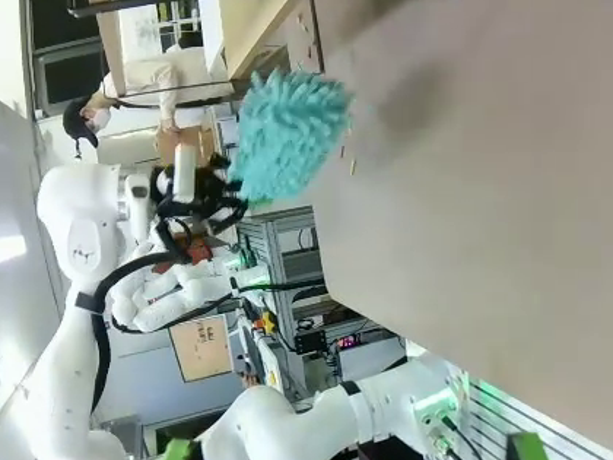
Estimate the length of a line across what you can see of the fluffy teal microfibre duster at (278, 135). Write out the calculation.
Actual size ≈ 10.8 cm
Edge pixels: (239, 128), (334, 147)
Size in the image = √((334 − 239)² + (147 − 128)²) = 97 px
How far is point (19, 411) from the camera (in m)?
3.47
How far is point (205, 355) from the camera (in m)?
3.35
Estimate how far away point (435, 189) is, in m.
0.59
